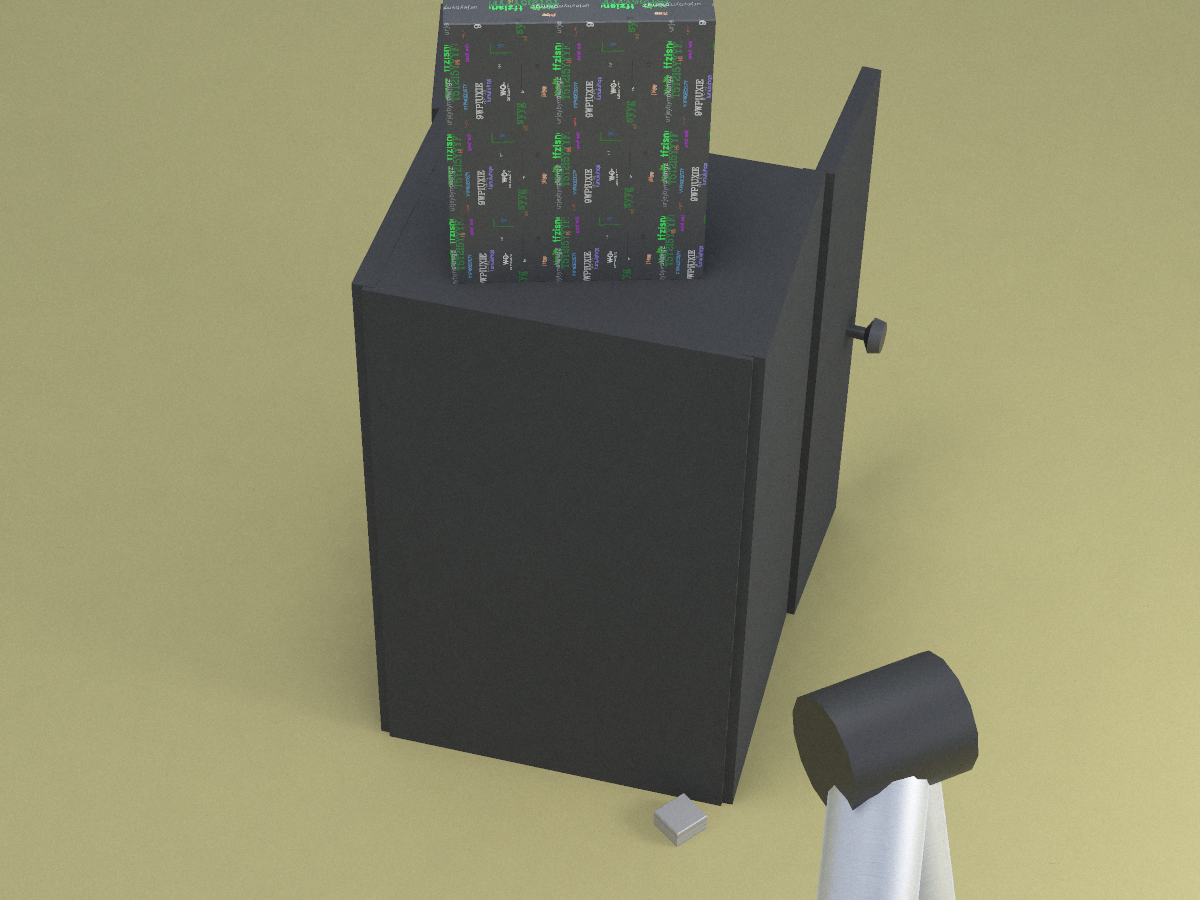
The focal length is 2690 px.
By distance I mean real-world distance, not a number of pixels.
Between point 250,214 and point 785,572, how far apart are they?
697mm

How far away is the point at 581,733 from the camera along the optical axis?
6.446 feet

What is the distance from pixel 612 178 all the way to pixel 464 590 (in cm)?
36.2

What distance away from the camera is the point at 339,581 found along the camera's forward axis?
2.139m

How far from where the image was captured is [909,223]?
247.2 cm

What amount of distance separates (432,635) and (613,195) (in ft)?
1.337

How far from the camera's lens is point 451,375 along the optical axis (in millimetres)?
1750

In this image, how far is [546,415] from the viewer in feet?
5.750

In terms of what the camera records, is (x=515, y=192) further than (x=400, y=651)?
No

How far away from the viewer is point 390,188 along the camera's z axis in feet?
8.200

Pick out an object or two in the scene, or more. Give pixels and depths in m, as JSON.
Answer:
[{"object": "box", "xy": [578, 138], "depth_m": 1.647}]

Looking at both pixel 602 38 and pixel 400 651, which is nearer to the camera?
pixel 602 38

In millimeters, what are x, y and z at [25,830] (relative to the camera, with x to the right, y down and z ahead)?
(-418, 277, 1957)

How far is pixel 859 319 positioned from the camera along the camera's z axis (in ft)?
7.791

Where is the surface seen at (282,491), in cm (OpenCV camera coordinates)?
(-26.1, 3.4, 221.1)

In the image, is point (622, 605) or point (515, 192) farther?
point (622, 605)

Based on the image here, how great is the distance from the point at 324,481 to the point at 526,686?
0.357 metres

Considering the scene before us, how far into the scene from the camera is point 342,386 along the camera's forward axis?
2303 mm
